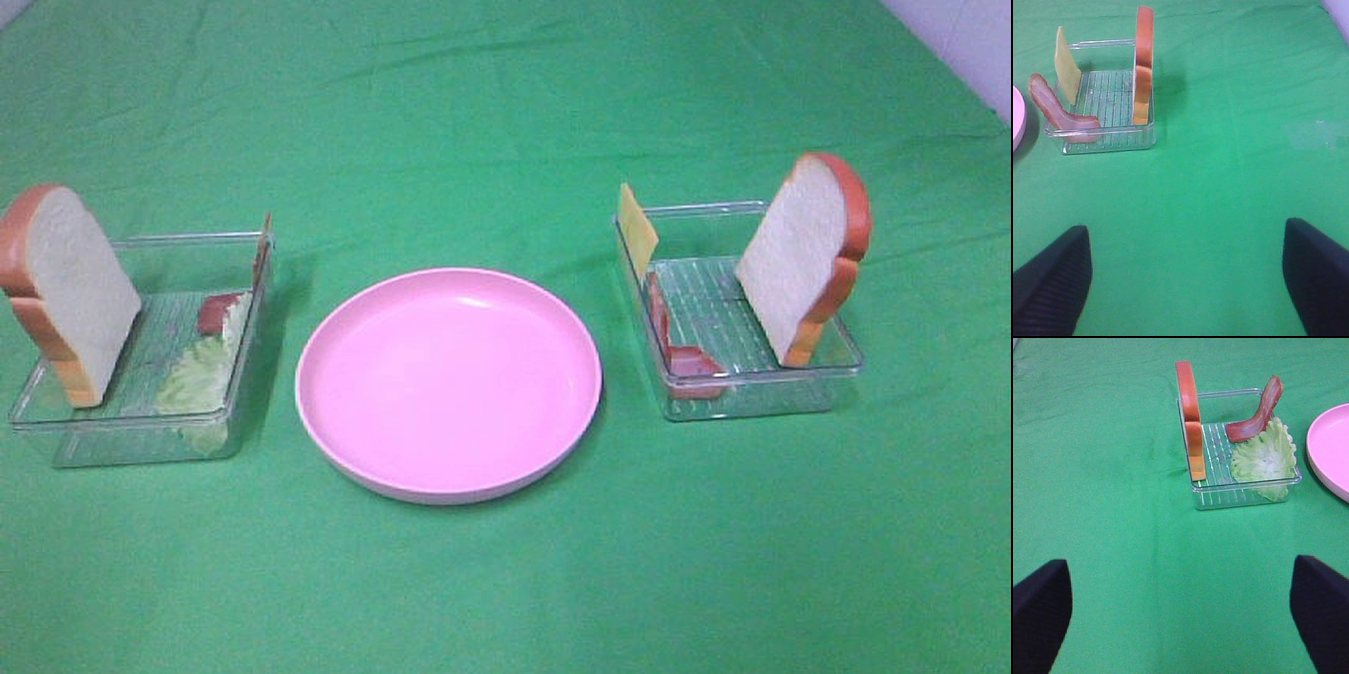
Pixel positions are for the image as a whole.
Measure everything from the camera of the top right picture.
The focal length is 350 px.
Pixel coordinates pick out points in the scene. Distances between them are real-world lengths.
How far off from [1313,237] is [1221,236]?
286mm

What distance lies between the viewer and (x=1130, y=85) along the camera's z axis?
1.755 ft

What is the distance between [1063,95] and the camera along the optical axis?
0.514 metres

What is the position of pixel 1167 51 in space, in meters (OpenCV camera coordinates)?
(-0.022, -0.197, 0.585)

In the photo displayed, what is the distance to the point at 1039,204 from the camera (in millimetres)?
412

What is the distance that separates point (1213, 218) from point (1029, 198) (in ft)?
0.709

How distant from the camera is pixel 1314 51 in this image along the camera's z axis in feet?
1.895

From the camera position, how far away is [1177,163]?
0.443m

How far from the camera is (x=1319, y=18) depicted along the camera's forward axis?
2.092ft

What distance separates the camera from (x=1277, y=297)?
1.129 feet

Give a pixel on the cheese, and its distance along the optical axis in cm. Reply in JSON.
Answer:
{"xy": [1067, 64], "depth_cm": 51.0}

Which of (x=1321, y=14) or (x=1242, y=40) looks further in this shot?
(x=1321, y=14)

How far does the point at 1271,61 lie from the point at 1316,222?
0.959ft

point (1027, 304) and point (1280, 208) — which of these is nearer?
point (1027, 304)

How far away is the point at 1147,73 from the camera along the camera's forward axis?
41.3cm

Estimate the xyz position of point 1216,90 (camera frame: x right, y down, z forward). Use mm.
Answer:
(53, -117, 525)

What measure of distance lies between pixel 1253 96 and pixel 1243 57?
0.095m

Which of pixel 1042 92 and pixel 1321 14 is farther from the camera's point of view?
pixel 1321 14
